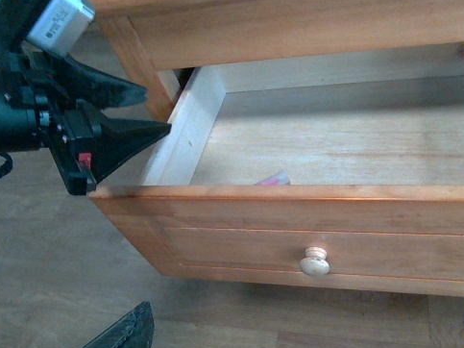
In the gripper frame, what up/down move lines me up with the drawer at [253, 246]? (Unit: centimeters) 11.8 centimeters down
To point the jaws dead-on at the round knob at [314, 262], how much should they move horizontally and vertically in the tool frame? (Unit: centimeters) 2.6 centimeters right, 11.5 centimeters down
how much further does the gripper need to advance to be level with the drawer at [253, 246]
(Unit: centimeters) about 21.2 centimeters
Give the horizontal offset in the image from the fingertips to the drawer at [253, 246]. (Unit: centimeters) 2.6 centimeters left
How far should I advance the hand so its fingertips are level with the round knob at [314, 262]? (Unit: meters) about 0.182 meters
